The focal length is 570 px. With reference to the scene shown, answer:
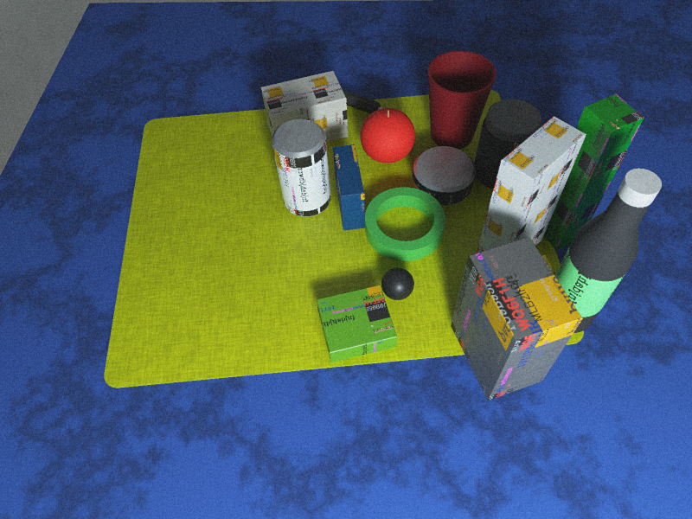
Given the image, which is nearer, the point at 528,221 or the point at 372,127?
the point at 528,221

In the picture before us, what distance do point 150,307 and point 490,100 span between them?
0.592 meters

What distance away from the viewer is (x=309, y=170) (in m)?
0.701

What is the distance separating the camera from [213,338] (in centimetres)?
67.9

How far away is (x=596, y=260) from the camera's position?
55.2cm

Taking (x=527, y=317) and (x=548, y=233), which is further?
(x=548, y=233)

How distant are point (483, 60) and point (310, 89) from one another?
24.4 cm

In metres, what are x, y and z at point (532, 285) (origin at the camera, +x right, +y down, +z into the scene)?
(0.174, 0.025, 0.531)

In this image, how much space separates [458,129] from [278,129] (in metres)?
0.261

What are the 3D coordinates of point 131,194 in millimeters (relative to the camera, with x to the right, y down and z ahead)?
(-309, -94, 816)

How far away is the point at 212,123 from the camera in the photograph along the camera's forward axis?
35.01 inches

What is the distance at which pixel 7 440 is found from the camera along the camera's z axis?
2.040 feet

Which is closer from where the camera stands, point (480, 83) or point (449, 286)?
point (449, 286)

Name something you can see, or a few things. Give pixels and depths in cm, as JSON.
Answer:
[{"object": "bottle", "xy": [606, 246], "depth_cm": 54.0}, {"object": "jar", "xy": [502, 136], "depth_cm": 71.0}, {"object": "box", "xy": [356, 323], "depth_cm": 65.2}]

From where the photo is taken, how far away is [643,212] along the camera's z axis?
506 mm

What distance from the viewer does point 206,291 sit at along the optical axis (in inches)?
28.23

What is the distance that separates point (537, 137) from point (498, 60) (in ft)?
1.394

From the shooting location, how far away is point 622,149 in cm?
60.0
